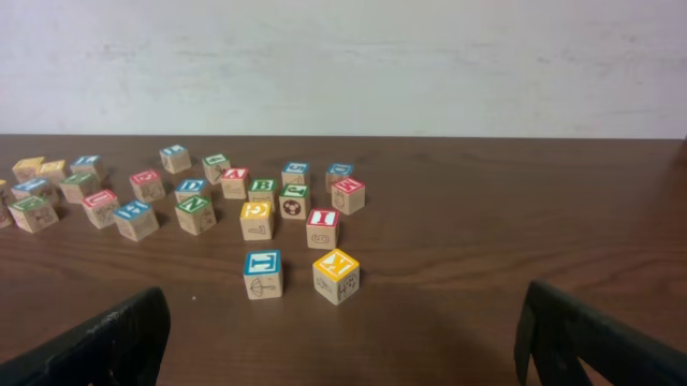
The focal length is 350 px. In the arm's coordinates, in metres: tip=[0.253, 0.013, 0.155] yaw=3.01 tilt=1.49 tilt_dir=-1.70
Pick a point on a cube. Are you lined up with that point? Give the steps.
Cube: pixel (233, 175)
Where the gripper would land if lowered straight down: below the image
Gap right in the image ≈ -0.141 m
Gap up in the image ≈ 0.328 m
Image right, in the arm's axes = (cos(yaw), sin(yaw)) = (cos(3.01), sin(3.01)) = (-0.991, 0.131)
Image up, in the arm's axes = (-sin(yaw), cos(yaw)) = (-0.131, -0.991)
Move = gap right * image right + gap up * image up = -0.141 * (-0.991, 0.131) + 0.328 * (-0.131, -0.991) = (0.097, -0.344) m
Goal = tip + move = (0.253, 0.013) + (0.097, -0.344) = (0.350, -0.331) m
Distance to move = sqrt(0.097^2 + (-0.344)^2) = 0.357 m
Lined up (within 0.02 m)? 0.357 >= 0.02, so no
